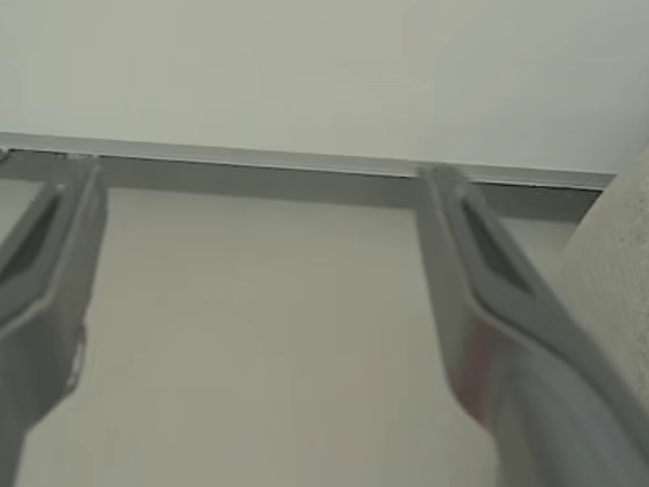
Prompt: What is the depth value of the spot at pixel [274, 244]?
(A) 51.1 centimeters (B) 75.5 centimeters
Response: B

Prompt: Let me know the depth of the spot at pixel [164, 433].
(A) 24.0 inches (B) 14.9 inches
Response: A

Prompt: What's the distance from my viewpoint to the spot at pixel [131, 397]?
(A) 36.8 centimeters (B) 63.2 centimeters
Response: B

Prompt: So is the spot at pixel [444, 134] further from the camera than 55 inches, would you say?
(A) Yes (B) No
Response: B

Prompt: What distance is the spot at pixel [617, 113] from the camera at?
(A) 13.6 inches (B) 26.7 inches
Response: B

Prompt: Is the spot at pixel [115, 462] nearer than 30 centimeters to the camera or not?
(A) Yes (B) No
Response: B

